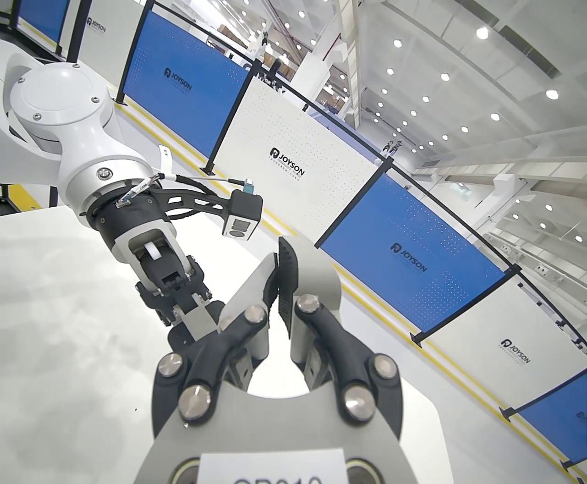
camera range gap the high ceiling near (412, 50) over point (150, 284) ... 11.1 feet.
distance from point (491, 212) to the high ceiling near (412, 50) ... 10.0 feet.
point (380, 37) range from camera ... 12.3 feet.
